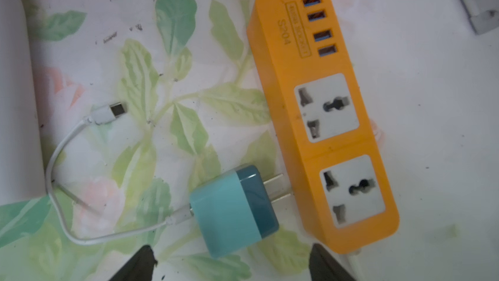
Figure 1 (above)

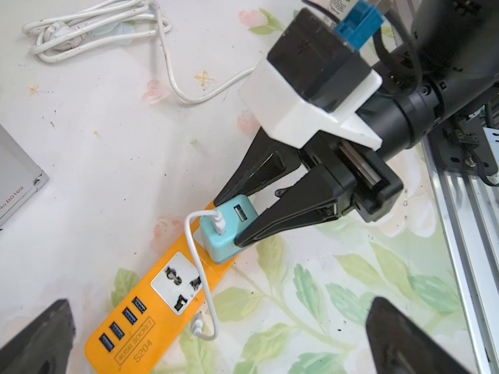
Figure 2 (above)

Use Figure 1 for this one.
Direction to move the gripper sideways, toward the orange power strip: right.
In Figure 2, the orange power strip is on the left.
